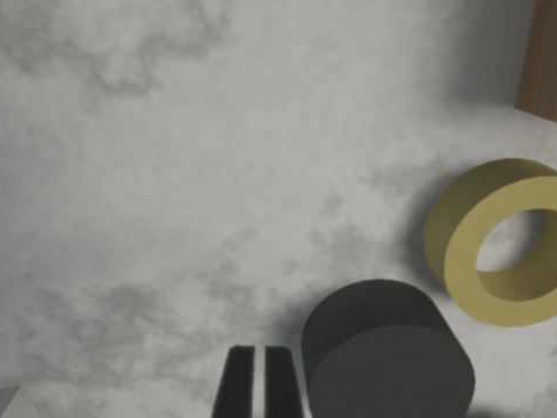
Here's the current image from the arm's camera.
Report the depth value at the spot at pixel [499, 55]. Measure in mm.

135 millimetres

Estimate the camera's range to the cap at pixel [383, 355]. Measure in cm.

14.1 centimetres

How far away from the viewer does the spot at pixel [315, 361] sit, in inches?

5.7 inches

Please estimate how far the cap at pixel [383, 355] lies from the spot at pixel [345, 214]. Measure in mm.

46 millimetres

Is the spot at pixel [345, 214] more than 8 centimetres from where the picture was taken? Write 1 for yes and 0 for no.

1

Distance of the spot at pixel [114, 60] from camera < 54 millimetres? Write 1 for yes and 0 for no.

0

